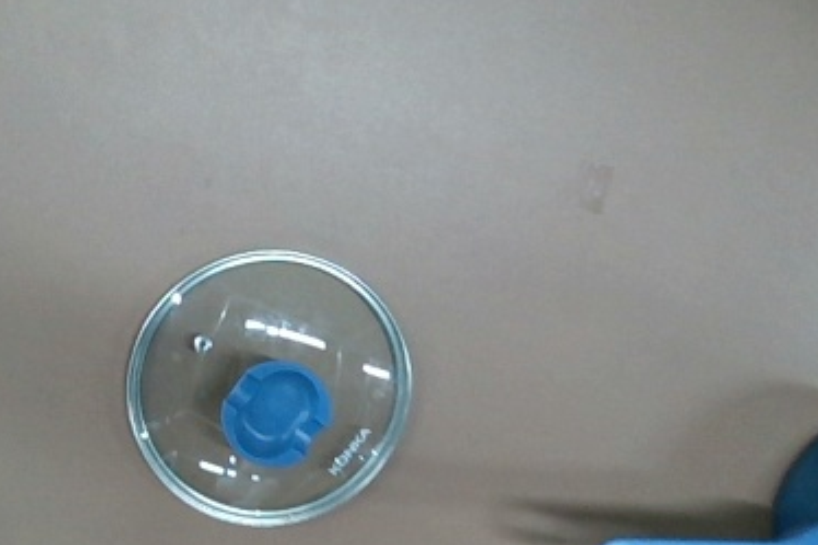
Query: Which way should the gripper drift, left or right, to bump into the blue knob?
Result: Left.
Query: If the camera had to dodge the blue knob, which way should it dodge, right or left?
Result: Right.
